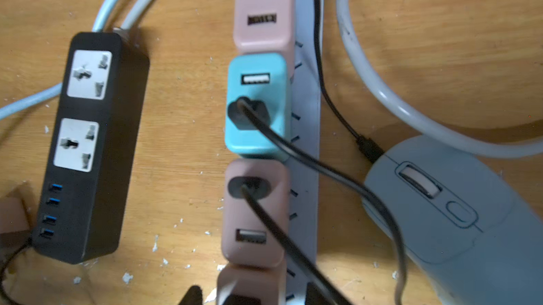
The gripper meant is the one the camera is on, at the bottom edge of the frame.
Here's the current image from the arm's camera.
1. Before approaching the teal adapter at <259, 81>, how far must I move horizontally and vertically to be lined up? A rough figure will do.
0 centimetres to the left, 7 centimetres up
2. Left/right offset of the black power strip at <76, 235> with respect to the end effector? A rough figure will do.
13 centimetres to the left
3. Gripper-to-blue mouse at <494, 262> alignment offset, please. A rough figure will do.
11 centimetres to the right, 1 centimetre up
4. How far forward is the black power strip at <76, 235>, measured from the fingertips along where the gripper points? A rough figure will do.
6 centimetres
